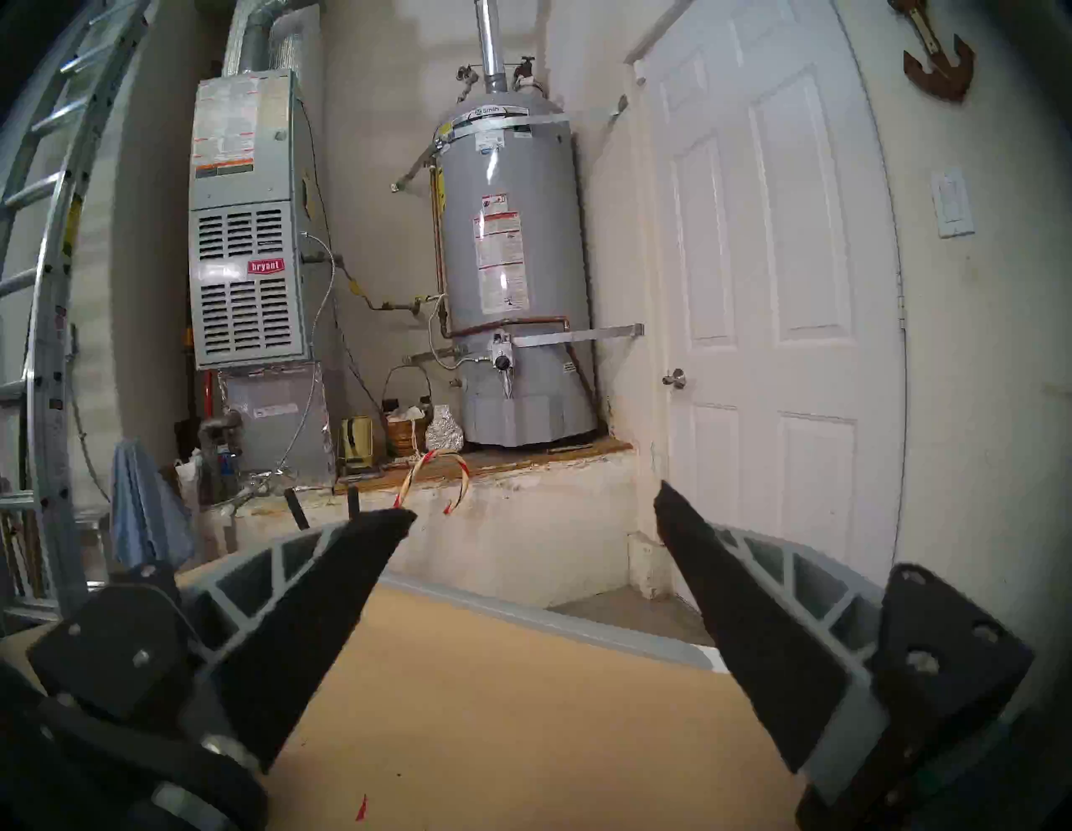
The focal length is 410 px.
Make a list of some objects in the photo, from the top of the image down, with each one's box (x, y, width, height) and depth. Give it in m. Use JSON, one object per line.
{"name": "white door", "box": [644, 0, 261, 585], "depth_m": 0.940}
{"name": "gray water heater", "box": [436, 92, 161, 354], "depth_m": 1.559}
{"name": "silver foil object", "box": [425, 404, 39, 48], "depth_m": 1.686}
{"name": "wicker basket", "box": [387, 416, 43, 41], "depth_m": 1.632}
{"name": "blue towel", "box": [111, 439, 84, 130], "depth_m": 0.879}

